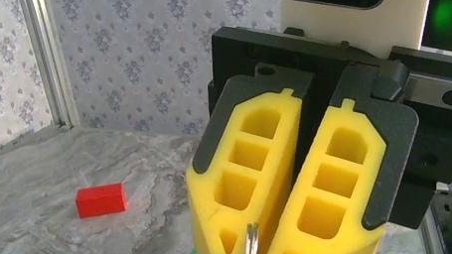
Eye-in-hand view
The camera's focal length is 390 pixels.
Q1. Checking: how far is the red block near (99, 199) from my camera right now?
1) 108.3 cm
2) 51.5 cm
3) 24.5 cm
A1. 2

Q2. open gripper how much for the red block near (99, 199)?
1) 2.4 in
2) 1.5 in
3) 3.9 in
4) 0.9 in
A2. 2

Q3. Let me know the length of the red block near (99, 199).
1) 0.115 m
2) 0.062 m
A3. 2

